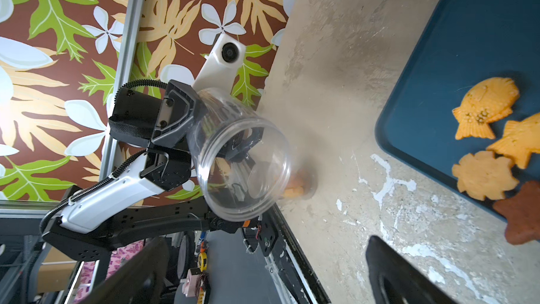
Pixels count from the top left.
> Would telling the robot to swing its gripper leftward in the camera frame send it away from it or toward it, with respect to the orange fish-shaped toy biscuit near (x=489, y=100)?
Away from it.
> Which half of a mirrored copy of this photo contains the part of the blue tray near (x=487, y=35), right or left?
Left.
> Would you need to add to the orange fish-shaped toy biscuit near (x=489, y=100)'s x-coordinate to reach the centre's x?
No.
